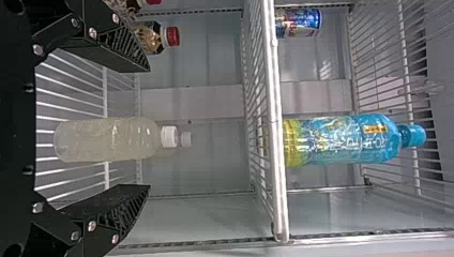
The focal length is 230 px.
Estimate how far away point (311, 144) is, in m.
0.29
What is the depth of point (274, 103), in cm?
25.9
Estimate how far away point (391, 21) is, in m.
0.51
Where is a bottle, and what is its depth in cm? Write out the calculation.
Pixel: (110, 139)
Endpoints: (53, 142), (177, 137)
Apparent span = √((177 − 53)² + (142 − 137)²) = 124 px
Actual span ≈ 15.9 cm
Distance from the camera = focal length × actual span ÷ apparent span = 230 × 15.9 ÷ 124 = 29.5 cm
